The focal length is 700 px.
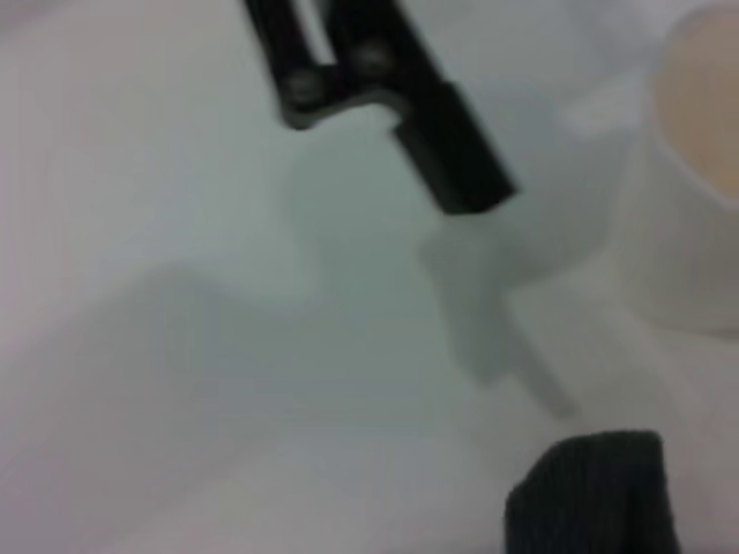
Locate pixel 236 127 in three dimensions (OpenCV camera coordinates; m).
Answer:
(-0.056, -0.061, 0.281)

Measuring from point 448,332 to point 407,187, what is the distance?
0.199ft

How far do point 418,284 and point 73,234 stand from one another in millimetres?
130

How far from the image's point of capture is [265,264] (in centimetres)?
25.5

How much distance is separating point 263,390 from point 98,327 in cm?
6.4

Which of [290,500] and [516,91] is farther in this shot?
[516,91]

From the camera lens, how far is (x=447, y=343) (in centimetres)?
23.9

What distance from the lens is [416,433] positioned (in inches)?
8.93

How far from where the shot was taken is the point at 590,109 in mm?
278

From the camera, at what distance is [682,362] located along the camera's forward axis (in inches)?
9.20

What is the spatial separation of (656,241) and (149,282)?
0.170 m

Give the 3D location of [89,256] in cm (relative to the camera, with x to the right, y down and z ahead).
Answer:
(-10.6, -0.8, 25.9)

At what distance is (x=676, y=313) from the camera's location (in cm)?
22.5

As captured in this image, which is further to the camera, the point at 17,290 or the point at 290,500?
the point at 17,290

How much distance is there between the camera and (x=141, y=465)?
226mm

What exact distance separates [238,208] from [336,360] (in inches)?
2.84

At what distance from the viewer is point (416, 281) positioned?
250mm

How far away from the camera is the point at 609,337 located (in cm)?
23.8

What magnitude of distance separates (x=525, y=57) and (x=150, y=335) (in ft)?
0.605

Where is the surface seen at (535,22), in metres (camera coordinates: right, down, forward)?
(0.067, -0.108, 0.297)

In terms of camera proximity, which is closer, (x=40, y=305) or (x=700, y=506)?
(x=700, y=506)
